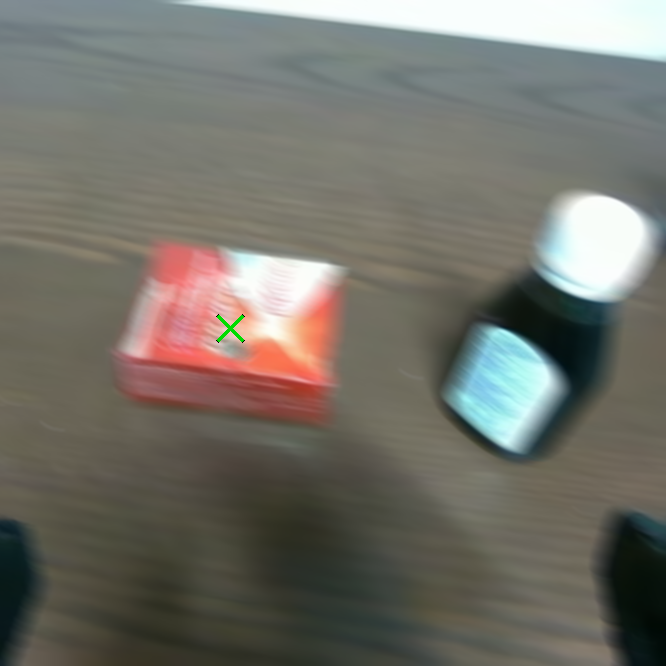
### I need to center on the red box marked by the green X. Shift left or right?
left

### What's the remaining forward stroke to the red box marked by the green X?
15 cm

